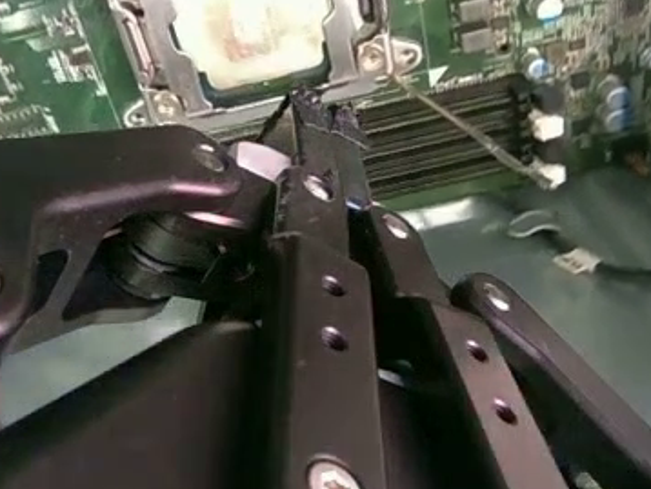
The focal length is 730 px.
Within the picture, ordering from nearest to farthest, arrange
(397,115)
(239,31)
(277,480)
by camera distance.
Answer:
(277,480), (239,31), (397,115)

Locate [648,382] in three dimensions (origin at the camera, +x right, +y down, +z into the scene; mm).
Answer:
(87, 37, 208)

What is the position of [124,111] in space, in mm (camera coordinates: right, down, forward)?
(-69, -45, 239)

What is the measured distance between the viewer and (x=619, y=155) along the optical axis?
273 mm

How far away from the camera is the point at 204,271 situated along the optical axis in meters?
0.112

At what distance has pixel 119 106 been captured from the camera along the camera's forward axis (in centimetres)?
23.7

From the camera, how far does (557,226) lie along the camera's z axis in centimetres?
25.9

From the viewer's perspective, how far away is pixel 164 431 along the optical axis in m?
0.069

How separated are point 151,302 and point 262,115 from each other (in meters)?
0.148

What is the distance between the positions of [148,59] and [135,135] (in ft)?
0.424

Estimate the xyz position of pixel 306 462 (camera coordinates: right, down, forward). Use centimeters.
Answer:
(-0.2, 1.9, 6.6)

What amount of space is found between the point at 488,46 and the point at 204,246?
0.513 feet

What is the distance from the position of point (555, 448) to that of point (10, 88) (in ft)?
0.657

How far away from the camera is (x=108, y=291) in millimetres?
104

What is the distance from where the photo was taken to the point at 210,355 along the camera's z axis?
0.081 meters

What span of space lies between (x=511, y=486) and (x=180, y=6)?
0.178m

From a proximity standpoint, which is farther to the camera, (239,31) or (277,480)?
(239,31)

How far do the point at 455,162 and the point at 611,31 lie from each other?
0.221 ft

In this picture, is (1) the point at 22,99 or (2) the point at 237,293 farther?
(1) the point at 22,99

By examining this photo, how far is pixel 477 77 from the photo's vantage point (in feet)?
0.811

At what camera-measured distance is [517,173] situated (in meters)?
0.269

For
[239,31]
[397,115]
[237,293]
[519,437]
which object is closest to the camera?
[519,437]

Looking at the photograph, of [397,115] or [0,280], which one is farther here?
[397,115]
